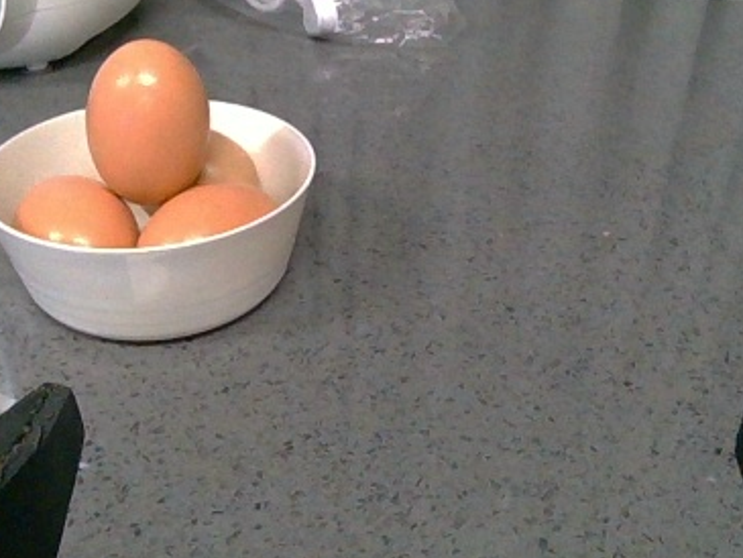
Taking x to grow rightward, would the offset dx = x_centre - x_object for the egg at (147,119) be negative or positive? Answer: positive
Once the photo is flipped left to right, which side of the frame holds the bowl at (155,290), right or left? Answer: right
